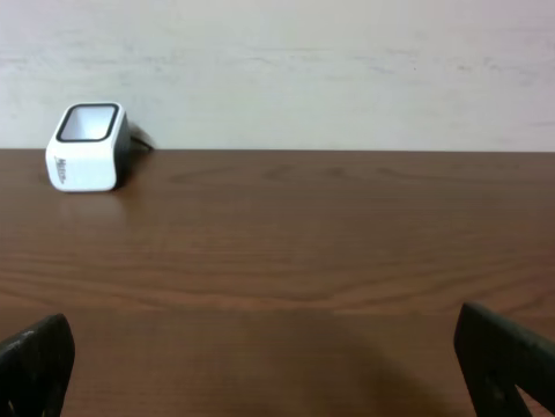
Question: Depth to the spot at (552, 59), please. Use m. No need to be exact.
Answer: Roughly 0.54 m.

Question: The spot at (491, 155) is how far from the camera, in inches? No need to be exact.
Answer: Roughly 23 in.

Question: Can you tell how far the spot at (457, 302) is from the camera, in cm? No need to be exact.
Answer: Roughly 33 cm.

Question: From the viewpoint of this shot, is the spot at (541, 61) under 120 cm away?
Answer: Yes.

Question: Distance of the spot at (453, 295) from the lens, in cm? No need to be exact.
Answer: Roughly 33 cm.

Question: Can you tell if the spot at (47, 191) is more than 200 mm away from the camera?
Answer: Yes.

